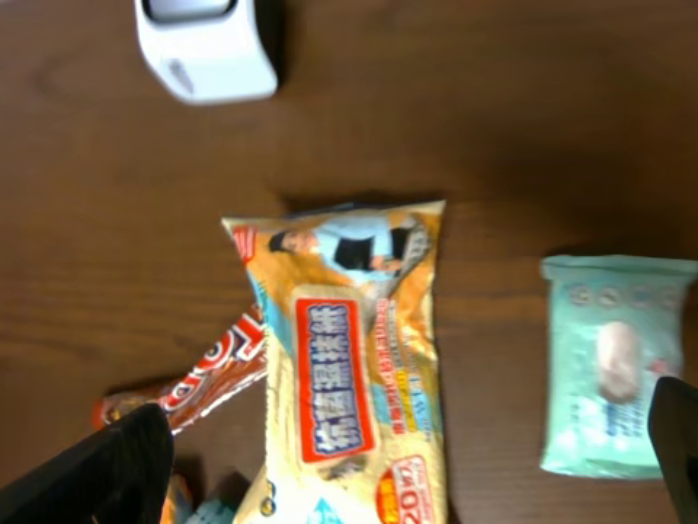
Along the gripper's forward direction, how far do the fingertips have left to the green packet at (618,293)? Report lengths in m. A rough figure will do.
0.17 meters
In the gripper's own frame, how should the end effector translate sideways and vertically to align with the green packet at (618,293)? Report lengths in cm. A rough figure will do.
Right: 13 centimeters, down: 6 centimeters
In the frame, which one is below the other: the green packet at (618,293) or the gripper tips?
The gripper tips
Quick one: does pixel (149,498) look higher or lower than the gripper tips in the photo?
Lower
